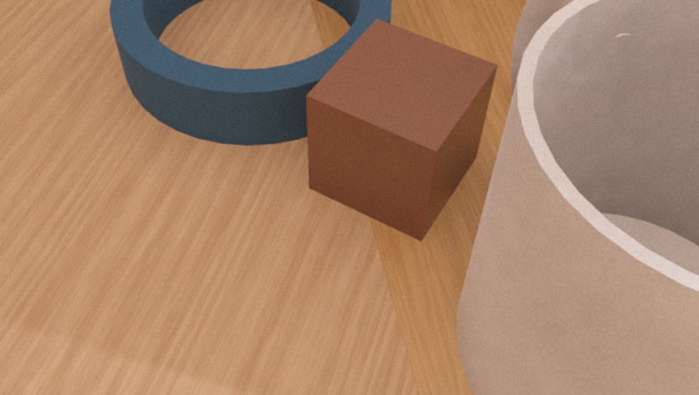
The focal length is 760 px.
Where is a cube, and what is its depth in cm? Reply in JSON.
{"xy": [396, 126], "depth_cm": 20.5}
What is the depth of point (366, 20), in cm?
25.9
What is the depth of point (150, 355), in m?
0.205
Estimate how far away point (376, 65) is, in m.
0.220
